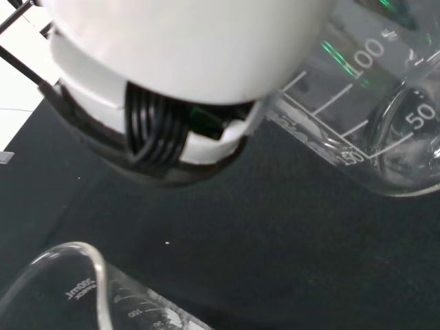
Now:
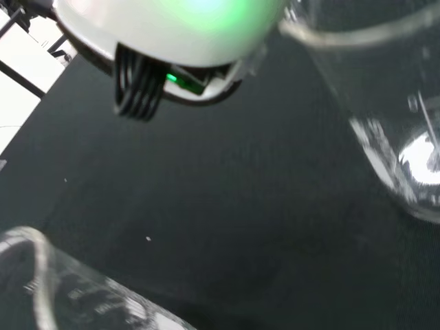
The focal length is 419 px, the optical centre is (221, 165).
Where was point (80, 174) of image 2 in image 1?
[94, 173]
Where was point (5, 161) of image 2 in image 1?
[12, 154]
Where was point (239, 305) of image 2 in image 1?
[259, 312]
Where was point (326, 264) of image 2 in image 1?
[340, 279]
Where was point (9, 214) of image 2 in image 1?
[20, 208]
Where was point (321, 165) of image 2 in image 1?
[336, 186]
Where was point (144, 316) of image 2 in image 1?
[180, 324]
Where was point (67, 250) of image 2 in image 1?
hidden
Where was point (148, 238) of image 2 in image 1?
[167, 243]
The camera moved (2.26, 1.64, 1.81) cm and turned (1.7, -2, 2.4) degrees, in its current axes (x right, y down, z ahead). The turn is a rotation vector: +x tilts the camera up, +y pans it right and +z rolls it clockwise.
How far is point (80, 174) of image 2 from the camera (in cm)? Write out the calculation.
Same point in image 1: (94, 173)
Lens distortion: small
Corrected for the turn = (94, 173) rotated by (-1.7, 2, -2.4) degrees = (110, 190)
Shift in x = 110 - 80 = 30 px
Pixels from centre = 110 - 221 = -111 px
Depth = (focal length * move right - pixels from centre * move ahead) / shift = (419 * 2.26 - (-111) * 1.81) / 30 = (946.94 - (-200.91)) / 30 = 1147.85 / 30 = 38.3 cm
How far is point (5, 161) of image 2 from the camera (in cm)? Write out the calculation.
Same point in image 1: (12, 154)
Lens distortion: small
Corrected for the turn = (12, 154) rotated by (-1.7, 2, -2.4) degrees = (30, 175)
Shift in x = 30 - 5 = 25 px
Pixels from centre = 30 - 221 = -191 px
Depth = (focal length * move right - pixels from centre * move ahead) / shift = (419 * 2.26 - (-191) * 1.81) / 25 = (946.94 - (-345.71)) / 25 = 1292.65 / 25 = 51.7 cm
